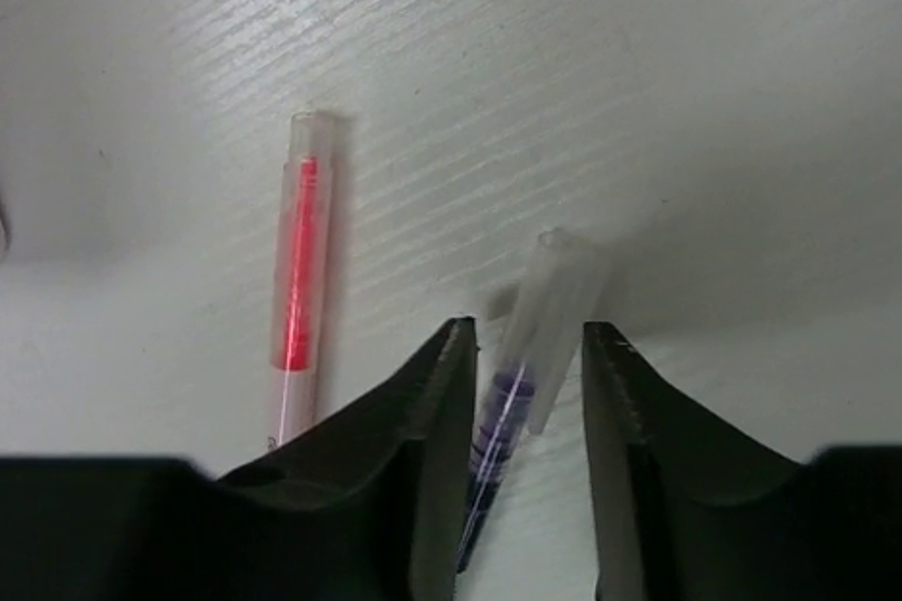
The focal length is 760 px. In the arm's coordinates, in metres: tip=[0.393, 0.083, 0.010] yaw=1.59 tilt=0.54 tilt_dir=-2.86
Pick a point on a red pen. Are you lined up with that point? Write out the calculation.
Red pen: at (305, 253)
Going straight down, the gripper lands at: (534, 317)
Error right in the picture ≈ -0.048 m
Error up in the picture ≈ 0.014 m
Picture right, in the arm's axes = (cos(yaw), sin(yaw)) = (cos(1.59), sin(1.59)) = (-0.019, 1.000)
Picture up, in the arm's axes = (-sin(yaw), cos(yaw)) = (-1.000, -0.019)
Move = error right × picture right + error up × picture up = -0.048 × (-0.019, 1.000) + 0.014 × (-1.000, -0.019) = (-0.013, -0.048) m
Goal = tip + move = (0.393, 0.083) + (-0.013, -0.048) = (0.380, 0.035) m
Length of the move = √((-0.013)² + (-0.048)²) = 0.050 m
Lined up (within 0.02 m)? 0.050 ≥ 0.02, so no
